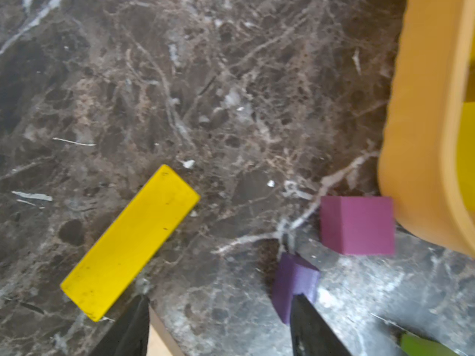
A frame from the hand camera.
- Nudging the yellow bar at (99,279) sideways with fingers on its right side in the camera's view: away from the gripper or toward the gripper?
- Away from the gripper.
- Right or left: which direction should I push the small cube at (358,223) to close its gap with the photo's centre line?
- Left.
- After mirroring the image left-to-right, would the small cube at (358,223) sit to the left or right of the yellow bar?
- Left.
